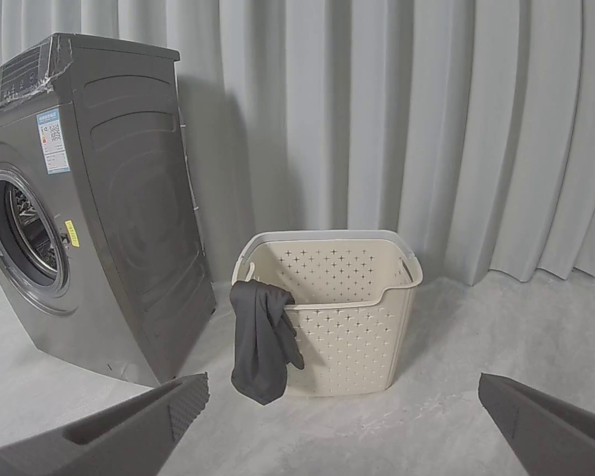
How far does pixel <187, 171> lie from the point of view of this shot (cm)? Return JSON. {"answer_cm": 81.0}
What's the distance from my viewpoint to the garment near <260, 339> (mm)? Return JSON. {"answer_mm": 498}
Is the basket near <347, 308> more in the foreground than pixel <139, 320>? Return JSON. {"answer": true}
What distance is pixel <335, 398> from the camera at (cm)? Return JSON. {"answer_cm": 66.1}
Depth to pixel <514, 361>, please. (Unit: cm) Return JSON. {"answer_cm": 65.8}
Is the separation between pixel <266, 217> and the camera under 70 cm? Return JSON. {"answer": false}
